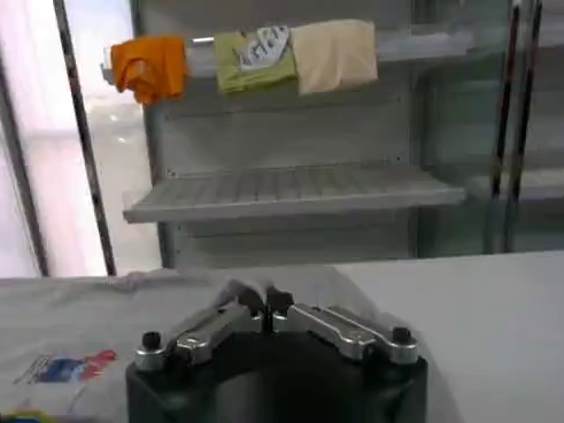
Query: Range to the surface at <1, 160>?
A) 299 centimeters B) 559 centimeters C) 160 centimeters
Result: C)
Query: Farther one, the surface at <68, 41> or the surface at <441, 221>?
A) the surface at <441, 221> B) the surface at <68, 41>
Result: A)
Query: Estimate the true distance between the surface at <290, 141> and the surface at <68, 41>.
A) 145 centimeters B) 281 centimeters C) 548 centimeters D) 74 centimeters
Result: D)
